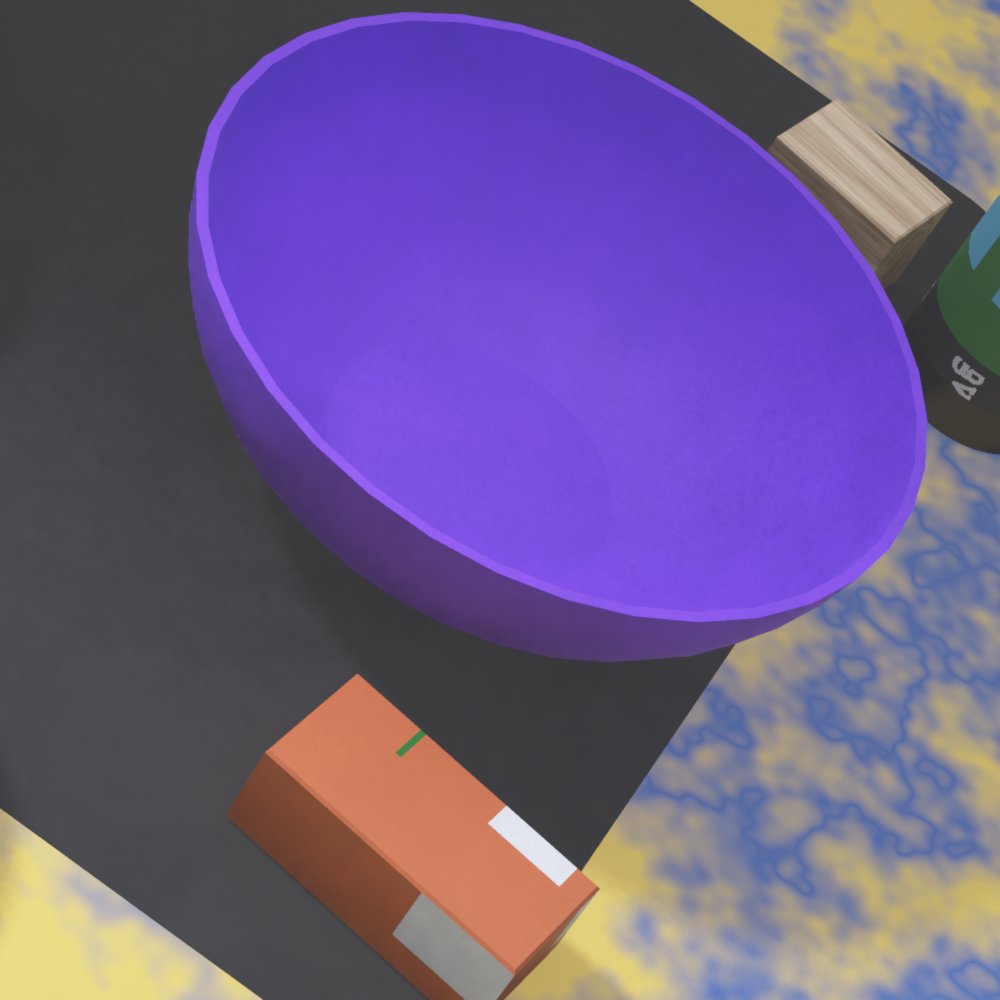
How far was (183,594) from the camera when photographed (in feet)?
2.915

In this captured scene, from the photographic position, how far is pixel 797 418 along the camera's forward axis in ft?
3.182

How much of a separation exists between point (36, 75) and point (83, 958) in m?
0.278

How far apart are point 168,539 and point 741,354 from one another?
0.576ft

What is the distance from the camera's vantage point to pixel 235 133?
918 millimetres

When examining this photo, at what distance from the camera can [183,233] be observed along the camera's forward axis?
3.180 feet

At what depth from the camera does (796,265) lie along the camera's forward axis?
0.980 meters

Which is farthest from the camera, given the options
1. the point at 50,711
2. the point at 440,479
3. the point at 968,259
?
the point at 968,259

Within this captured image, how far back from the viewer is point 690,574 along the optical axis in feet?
3.103

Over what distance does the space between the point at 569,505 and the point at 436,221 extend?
8.7 centimetres

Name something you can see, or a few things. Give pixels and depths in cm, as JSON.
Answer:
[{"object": "bowl", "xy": [546, 340], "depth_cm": 99.1}]

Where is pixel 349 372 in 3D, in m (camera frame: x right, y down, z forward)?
(-0.039, -0.033, 0.956)

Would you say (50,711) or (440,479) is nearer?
(50,711)

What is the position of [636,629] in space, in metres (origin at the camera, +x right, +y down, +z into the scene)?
(0.032, 0.030, 0.856)

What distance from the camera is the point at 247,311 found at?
0.933 metres

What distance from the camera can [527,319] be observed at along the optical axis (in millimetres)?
991

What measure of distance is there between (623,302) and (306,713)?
17.3 cm
